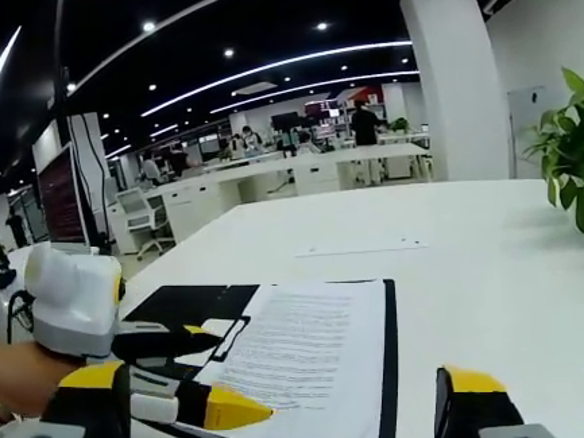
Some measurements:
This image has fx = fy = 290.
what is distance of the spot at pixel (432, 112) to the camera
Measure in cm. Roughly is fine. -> Roughly 255 centimeters from the viewpoint.
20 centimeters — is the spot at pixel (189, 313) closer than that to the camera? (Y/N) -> N.
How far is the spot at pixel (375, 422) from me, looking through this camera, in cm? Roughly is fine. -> I'd say 19 centimeters.
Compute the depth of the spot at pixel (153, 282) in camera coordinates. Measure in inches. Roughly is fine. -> About 24 inches.
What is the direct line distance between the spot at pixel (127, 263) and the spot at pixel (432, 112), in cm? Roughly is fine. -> Just about 388 centimeters.
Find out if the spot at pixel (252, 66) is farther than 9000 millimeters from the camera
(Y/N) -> N.
